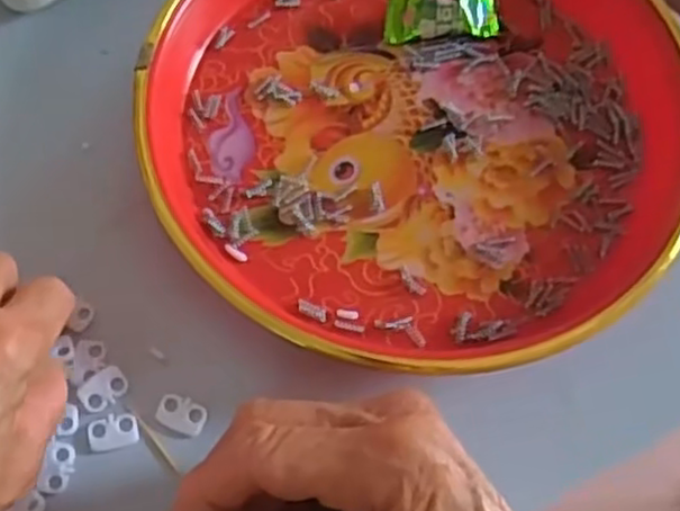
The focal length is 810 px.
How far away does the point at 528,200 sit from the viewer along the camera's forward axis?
33.9 cm

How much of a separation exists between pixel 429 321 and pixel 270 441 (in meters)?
0.104

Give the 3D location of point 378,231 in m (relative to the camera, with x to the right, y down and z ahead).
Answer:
(0.015, -0.010, 0.329)

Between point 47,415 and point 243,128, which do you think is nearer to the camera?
point 47,415

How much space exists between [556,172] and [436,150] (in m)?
0.050

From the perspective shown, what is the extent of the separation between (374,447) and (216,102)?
18.1cm

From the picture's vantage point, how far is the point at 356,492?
224mm

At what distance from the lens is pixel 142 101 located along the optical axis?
1.043 feet

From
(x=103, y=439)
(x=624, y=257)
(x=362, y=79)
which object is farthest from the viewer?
(x=362, y=79)

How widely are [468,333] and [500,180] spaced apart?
71 mm

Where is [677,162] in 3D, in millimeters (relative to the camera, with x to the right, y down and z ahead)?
(131, -36, 332)

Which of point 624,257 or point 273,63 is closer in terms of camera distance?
point 624,257

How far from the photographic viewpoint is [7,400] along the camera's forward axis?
0.721 feet

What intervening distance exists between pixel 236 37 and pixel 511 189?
137 mm

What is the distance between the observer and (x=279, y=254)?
0.322 metres

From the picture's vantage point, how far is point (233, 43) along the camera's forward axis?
14.19 inches

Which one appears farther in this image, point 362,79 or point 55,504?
point 362,79

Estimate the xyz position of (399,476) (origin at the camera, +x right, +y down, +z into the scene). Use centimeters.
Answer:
(1.6, 6.1, 22.2)

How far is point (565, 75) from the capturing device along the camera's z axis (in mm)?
363

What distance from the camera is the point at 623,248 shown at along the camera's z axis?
328 mm

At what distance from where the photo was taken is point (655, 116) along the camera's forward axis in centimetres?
34.8

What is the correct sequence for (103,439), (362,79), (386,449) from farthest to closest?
(362,79), (103,439), (386,449)

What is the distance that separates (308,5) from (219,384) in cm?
18.0
